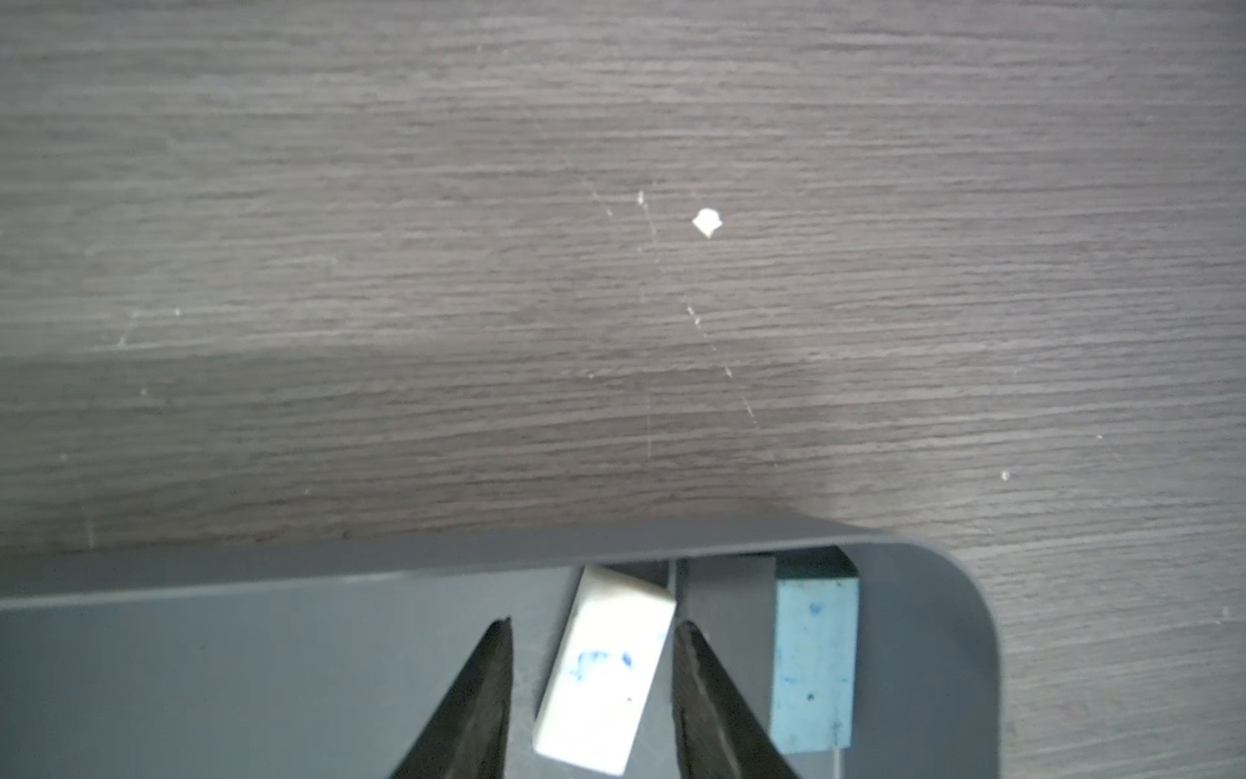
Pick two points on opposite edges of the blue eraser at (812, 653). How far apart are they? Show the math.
True size ≈ 2.3 cm
Edges: (773, 652), (856, 655)
Size in pixels = sqrt((856 - 773)^2 + (655 - 652)^2) = 83 px
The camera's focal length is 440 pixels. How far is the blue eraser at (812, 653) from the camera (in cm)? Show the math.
Depth = focal length * true size / size in pixels = 440 * 2.3 / 83 = 12.2 cm
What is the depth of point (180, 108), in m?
0.11
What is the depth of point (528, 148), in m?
0.12
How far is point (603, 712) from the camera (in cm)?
10.8
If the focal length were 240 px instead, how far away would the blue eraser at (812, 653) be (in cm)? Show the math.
Depth = focal length * true size / size in pixels = 240 * 2.3 / 83 = 6.7 cm
